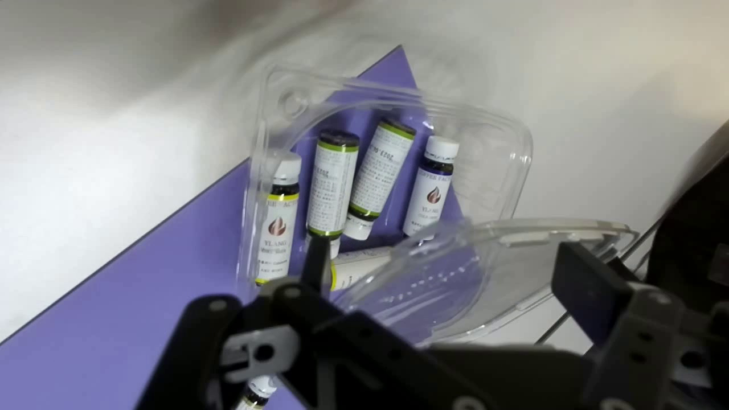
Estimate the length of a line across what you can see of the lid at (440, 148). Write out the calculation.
True size ≈ 2.2 cm
Edge pixels: (426, 145), (457, 153)
Size in pixels = √((457 - 426)² + (153 - 145)²) = 32 px
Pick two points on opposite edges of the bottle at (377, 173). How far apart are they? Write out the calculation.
True size ≈ 8.0 cm
Edge pixels: (350, 237), (400, 123)
Size in pixels = √((400 - 350)² + (237 - 123)²) = 124 px
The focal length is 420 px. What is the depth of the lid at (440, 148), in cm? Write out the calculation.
Depth = focal length × true size / size in pixels = 420 × 2.2 / 32 = 28.9 cm
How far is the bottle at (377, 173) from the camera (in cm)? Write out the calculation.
Depth = focal length × true size / size in pixels = 420 × 8.0 / 124 = 27.1 cm
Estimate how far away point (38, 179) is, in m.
0.19
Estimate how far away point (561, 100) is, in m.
0.37
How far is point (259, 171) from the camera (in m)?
0.23
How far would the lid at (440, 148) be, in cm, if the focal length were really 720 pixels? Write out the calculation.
Depth = focal length × true size / size in pixels = 720 × 2.2 / 32 = 49.5 cm
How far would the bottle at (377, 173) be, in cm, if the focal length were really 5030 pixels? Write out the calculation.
Depth = focal length × true size / size in pixels = 5030 × 8.0 / 124 = 324.5 cm
